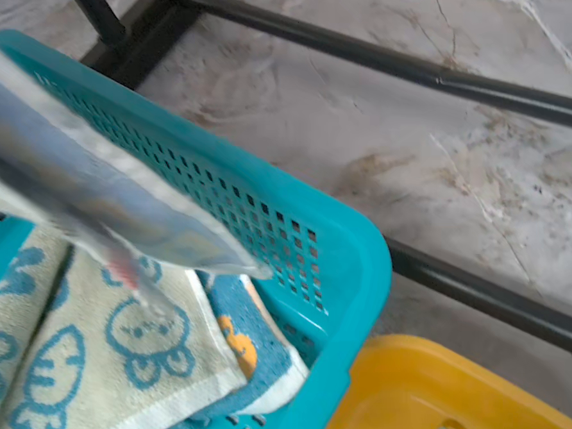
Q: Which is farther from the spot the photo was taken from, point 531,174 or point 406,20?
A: point 406,20
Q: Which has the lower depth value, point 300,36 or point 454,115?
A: point 454,115
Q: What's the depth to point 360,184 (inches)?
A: 13.2 inches
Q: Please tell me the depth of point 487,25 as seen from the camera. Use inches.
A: 14.9 inches
